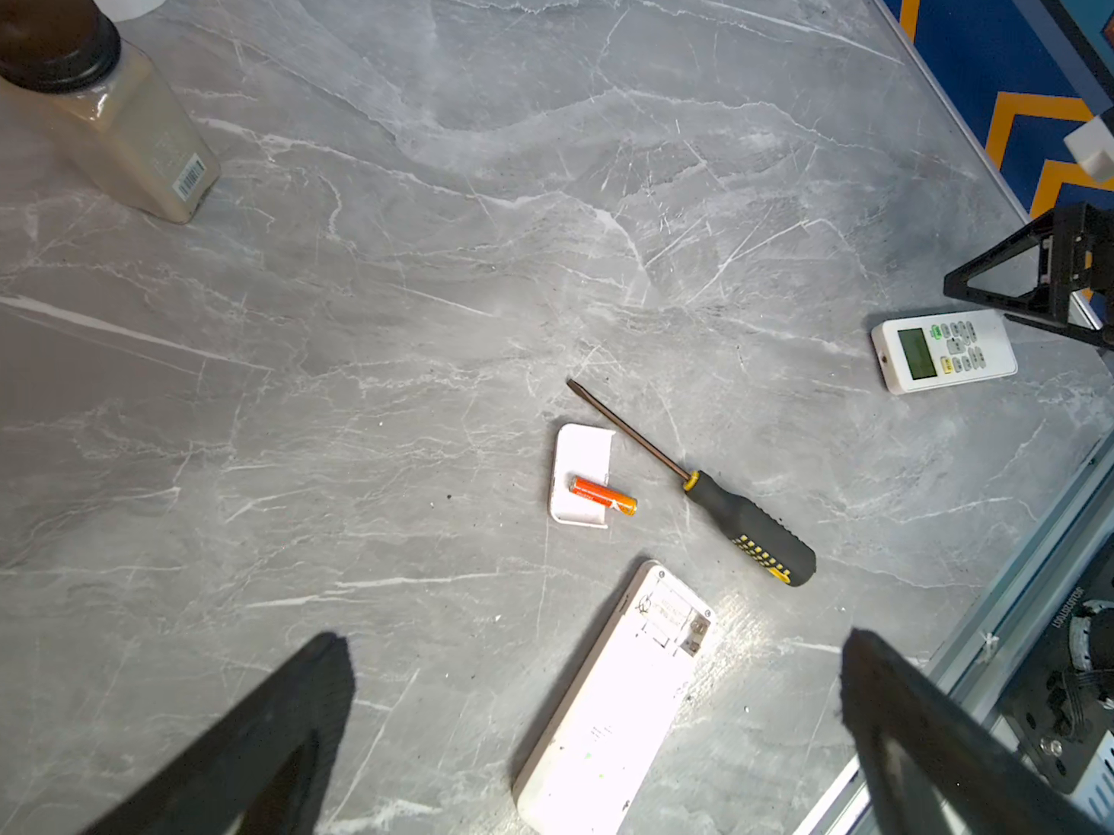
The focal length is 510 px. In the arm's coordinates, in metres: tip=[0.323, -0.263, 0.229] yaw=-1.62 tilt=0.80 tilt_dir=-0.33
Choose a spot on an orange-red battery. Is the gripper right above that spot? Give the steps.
Orange-red battery: at (601, 497)
Where the gripper would land: (489, 578)
Offset right in the picture ≈ 0.063 m
Offset up in the picture ≈ 0.043 m
Picture right, in the arm's axes = (cos(yaw), sin(yaw)) = (cos(-1.62), sin(-1.62)) = (-0.049, -0.999)
Picture up, in the arm's axes = (-sin(yaw), cos(yaw)) = (0.999, -0.049)
Move = offset right * picture right + offset up * picture up = 0.063 * (-0.049, -0.999) + 0.043 * (0.999, -0.049) = (0.040, -0.065) m
Goal = tip + move = (0.323, -0.263) + (0.040, -0.065) = (0.363, -0.328) m
Distance to move = sqrt(0.040^2 + (-0.065)^2) = 0.076 m
Lined up (within 0.02 m)? 0.076 >= 0.02, so no
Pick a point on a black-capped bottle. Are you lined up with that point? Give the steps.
Black-capped bottle: at (99, 103)
Where the gripper would land: (489, 578)
Offset right in the picture ≈ -0.179 m
Offset up in the picture ≈ 0.184 m
Picture right, in the arm's axes = (cos(yaw), sin(yaw)) = (cos(-1.62), sin(-1.62)) = (-0.049, -0.999)
Picture up, in the arm's axes = (-sin(yaw), cos(yaw)) = (0.999, -0.049)
Move = offset right * picture right + offset up * picture up = -0.179 * (-0.049, -0.999) + 0.184 * (0.999, -0.049) = (0.193, 0.170) m
Goal = tip + move = (0.323, -0.263) + (0.193, 0.170) = (0.516, -0.093) m
Distance to move = sqrt(0.193^2 + 0.170^2) = 0.257 m
Lined up (within 0.02 m)? 0.257 >= 0.02, so no
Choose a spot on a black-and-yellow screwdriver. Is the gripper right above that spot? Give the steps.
Black-and-yellow screwdriver: at (716, 506)
Where the gripper would land: (489, 578)
Offset right in the picture ≈ 0.136 m
Offset up in the picture ≈ 0.038 m
Picture right, in the arm's axes = (cos(yaw), sin(yaw)) = (cos(-1.62), sin(-1.62)) = (-0.049, -0.999)
Picture up, in the arm's axes = (-sin(yaw), cos(yaw)) = (0.999, -0.049)
Move = offset right * picture right + offset up * picture up = 0.136 * (-0.049, -0.999) + 0.038 * (0.999, -0.049) = (0.031, -0.138) m
Goal = tip + move = (0.323, -0.263) + (0.031, -0.138) = (0.354, -0.401) m
Distance to move = sqrt(0.031^2 + (-0.138)^2) = 0.141 m
Lined up (within 0.02 m)? 0.141 >= 0.02, so no
